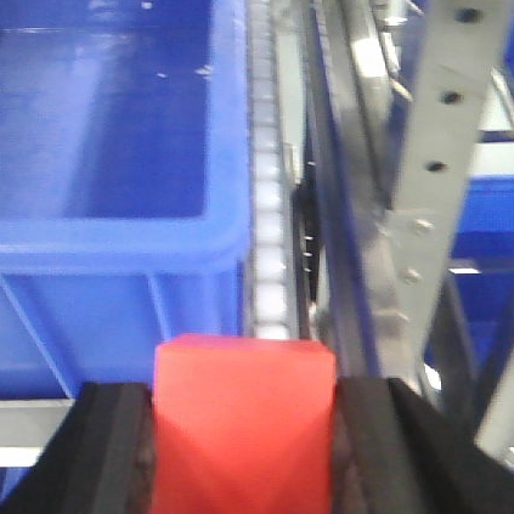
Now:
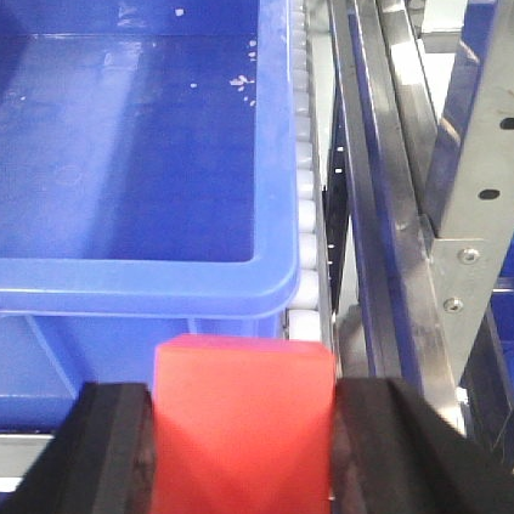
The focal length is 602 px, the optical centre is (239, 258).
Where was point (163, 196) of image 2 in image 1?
[134, 180]
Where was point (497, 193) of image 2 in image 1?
[444, 167]
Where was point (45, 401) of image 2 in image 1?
[20, 367]
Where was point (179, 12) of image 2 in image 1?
[148, 5]
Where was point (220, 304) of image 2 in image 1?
[177, 257]
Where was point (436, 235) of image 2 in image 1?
[390, 207]
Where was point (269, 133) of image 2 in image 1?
[223, 105]
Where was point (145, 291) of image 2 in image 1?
[107, 246]
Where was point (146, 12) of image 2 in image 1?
[116, 6]
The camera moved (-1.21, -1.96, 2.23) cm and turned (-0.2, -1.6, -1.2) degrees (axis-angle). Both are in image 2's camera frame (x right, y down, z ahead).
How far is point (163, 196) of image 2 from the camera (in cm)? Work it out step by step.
In image 1: (134, 180)
Lens distortion: small
Without the rotation = (134, 180) rotated by (0.2, 1.6, 1.2) degrees = (153, 176)
Parallax in y = 176 − 196 = -20 px
Pixels from centre = 176 − 258 = -82 px
Depth = (focal length × move down − pixels from centre × move ahead) ÷ parallax = (602 × (-1.96) − (-82) × 2.23) ÷ (-20) = (-1179.92 − (-182.86)) ÷ (-20) = -997.06 ÷ (-20) = 49.9 cm
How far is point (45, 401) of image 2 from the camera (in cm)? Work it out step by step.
In image 1: (20, 367)
Lens distortion: small
Without the rotation = (20, 367) rotated by (0.2, 1.6, 1.2) degrees = (37, 359)
Parallax in y = 359 − 401 = -42 px
Pixels from centre = 359 − 258 = 101 px
Depth = (focal length × move down − pixels from centre × move ahead) ÷ parallax = (602 × (-1.96) − 101 × 2.23) ÷ (-42) = (-1179.92 − 225.23) ÷ (-42) = -1405.15 ÷ (-42) = 33.5 cm
